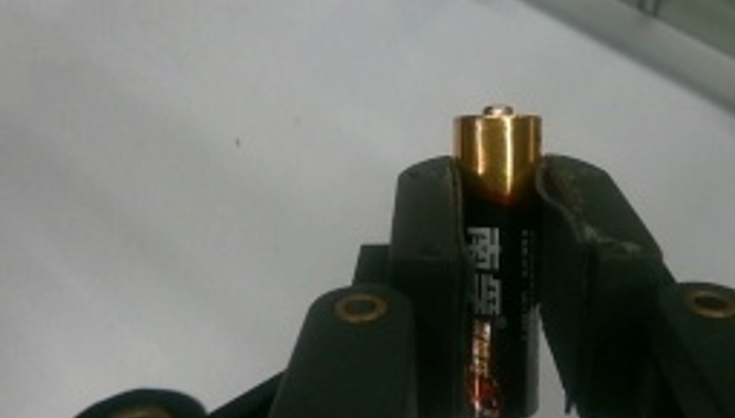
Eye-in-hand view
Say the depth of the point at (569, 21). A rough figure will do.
It's roughly 17 cm from the lens.
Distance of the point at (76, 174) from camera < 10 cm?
no
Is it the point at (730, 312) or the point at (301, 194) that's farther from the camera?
The point at (301, 194) sits farther back.
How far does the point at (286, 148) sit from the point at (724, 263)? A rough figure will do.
roughly 13 cm
